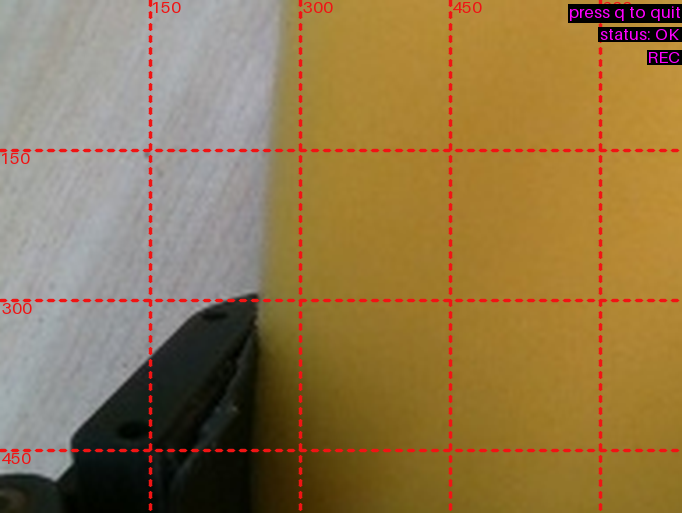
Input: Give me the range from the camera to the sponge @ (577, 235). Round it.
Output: 0.08 m.
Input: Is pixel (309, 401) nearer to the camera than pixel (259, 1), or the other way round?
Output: Pixel (309, 401).
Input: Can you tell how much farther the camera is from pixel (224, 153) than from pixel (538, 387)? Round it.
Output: 0.05 m.
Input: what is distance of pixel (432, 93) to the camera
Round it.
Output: 0.08 m.
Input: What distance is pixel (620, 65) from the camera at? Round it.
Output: 0.08 m.
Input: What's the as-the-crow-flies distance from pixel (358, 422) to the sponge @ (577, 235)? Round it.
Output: 0.03 m.
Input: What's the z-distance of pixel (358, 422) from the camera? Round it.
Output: 0.08 m.
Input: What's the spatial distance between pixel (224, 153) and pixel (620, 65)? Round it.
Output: 0.07 m.
